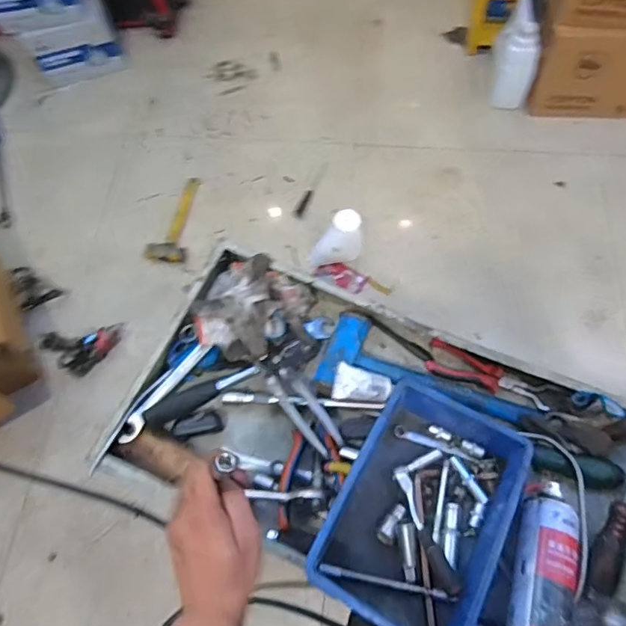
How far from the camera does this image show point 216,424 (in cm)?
72.7

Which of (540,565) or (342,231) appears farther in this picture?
(342,231)

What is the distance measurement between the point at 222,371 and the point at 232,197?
112.6 centimetres

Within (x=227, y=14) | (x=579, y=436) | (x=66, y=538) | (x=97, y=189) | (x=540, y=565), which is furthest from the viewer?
(x=227, y=14)

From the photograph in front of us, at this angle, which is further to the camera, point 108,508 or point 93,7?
point 93,7

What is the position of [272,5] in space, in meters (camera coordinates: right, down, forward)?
(-0.156, -1.204, 2.015)

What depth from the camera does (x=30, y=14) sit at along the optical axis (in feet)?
5.80

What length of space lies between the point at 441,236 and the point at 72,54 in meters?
1.46

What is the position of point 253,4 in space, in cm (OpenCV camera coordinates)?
(-23.3, -121.6, 203.4)

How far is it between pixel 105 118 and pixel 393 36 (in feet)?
3.60

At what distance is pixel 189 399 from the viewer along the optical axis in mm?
739

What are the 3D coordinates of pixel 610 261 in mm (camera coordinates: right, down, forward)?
(885, -153, 1493)

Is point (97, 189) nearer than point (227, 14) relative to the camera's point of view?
Yes

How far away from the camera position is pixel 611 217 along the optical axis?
1525 mm

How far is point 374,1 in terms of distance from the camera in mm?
1958

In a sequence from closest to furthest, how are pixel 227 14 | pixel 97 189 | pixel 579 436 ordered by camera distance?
pixel 579 436, pixel 97 189, pixel 227 14

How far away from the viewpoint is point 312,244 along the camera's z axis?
1.63 metres

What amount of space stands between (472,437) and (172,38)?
2.01 meters

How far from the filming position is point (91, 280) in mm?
1672

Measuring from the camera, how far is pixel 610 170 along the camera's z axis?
159.6 centimetres

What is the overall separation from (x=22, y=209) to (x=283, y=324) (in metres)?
1.51

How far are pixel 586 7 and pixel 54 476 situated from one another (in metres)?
1.90

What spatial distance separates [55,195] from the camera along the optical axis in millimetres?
1829
